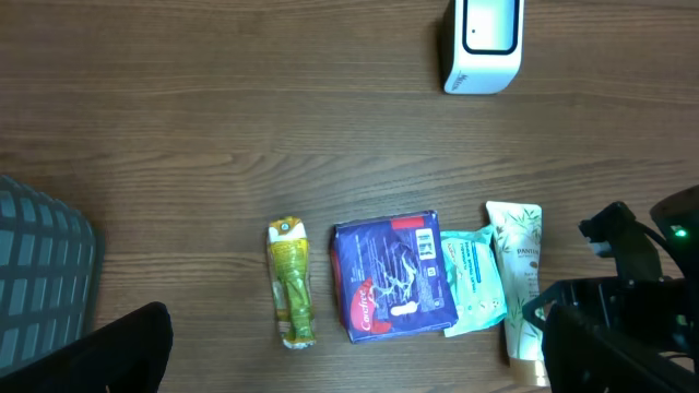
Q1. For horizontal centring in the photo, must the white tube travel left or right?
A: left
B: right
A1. A: left

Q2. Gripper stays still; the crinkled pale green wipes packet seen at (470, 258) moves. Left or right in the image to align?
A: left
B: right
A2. A: left

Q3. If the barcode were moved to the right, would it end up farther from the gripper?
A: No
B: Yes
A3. B: Yes

